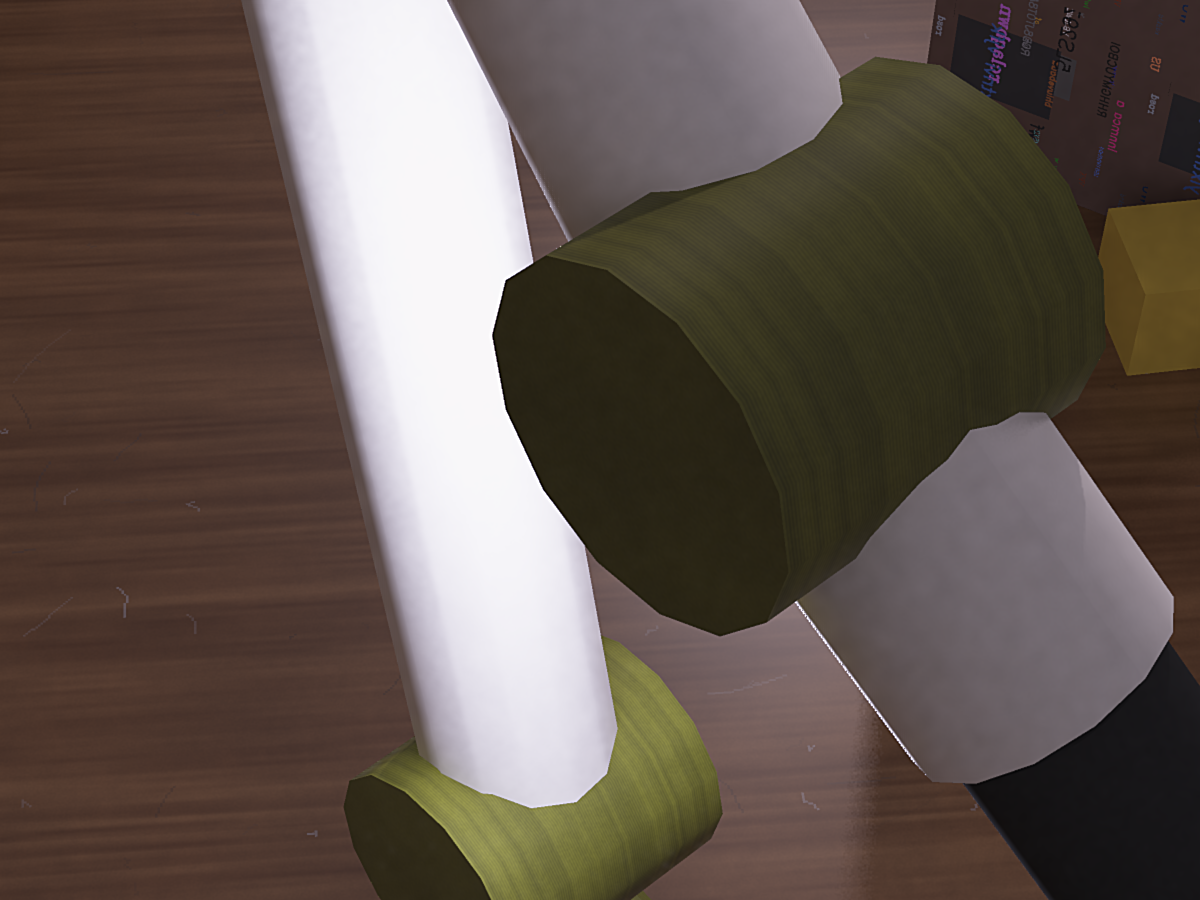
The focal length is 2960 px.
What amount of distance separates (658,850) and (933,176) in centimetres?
32.4

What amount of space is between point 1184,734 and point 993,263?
8.4 cm

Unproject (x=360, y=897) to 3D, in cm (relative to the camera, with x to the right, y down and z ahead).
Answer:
(-6.9, 12.8, 84.9)

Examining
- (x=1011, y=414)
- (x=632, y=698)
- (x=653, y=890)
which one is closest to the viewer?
(x=1011, y=414)

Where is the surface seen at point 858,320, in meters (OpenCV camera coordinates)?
(0.037, -0.019, 0.423)

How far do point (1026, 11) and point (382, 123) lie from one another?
1.538 ft

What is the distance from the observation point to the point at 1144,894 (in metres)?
0.467

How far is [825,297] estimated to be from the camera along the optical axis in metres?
0.423

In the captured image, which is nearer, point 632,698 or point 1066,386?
point 1066,386

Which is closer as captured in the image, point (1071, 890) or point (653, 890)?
point (1071, 890)

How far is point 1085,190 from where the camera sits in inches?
41.43

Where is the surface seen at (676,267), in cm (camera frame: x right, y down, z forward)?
(1.1, -2.6, 42.1)

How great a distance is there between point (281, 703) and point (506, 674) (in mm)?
229

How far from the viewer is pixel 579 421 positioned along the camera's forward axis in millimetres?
448

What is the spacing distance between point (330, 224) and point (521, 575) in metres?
0.100

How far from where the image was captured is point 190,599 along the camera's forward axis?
0.922m

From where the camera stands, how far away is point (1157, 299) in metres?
0.976

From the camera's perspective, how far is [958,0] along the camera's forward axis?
3.366ft

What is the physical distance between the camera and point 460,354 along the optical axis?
62.9cm

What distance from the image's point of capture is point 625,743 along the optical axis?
0.720m

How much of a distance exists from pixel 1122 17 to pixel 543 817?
0.417 metres

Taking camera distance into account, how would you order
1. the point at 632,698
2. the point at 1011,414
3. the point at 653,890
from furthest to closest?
the point at 653,890 → the point at 632,698 → the point at 1011,414

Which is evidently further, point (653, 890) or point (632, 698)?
point (653, 890)
